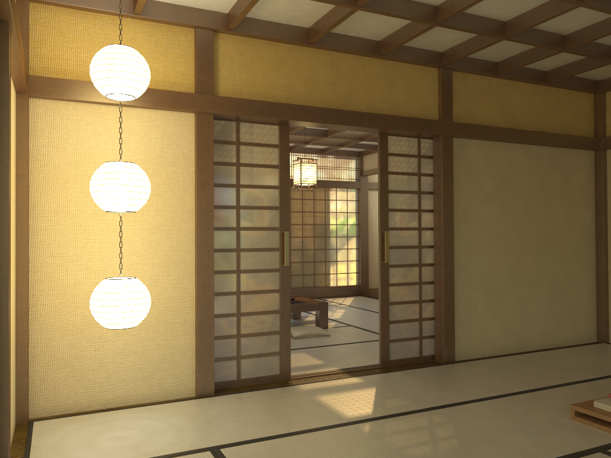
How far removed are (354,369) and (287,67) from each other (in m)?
2.79

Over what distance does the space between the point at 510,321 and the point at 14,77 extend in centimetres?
497

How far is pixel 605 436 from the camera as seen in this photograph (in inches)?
128

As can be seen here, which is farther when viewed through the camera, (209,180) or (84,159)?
(209,180)

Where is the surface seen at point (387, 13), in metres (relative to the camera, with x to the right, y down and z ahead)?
(0.61, -1.60, 3.94)

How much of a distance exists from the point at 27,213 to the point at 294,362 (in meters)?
2.80

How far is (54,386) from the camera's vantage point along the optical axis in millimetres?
3728

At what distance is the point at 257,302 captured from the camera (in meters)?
4.52

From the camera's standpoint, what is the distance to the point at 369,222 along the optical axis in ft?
36.5

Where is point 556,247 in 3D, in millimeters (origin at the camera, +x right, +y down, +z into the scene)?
(2797, 203, 5898)

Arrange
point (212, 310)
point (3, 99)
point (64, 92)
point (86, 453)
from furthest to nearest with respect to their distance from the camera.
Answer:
point (212, 310)
point (64, 92)
point (86, 453)
point (3, 99)

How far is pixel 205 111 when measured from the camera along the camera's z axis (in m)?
4.15

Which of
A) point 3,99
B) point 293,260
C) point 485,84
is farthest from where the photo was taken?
point 293,260

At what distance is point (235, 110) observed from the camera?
425cm

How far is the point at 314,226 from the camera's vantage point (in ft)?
34.7

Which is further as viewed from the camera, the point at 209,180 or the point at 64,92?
the point at 209,180

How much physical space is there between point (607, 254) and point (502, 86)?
7.67ft

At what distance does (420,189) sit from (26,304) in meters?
3.58

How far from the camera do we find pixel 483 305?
17.8 ft

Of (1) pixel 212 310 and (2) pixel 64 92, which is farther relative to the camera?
(1) pixel 212 310

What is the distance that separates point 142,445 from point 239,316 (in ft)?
4.80

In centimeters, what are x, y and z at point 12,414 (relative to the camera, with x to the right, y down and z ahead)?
(-181, 115, 327)

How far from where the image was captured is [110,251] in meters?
3.90
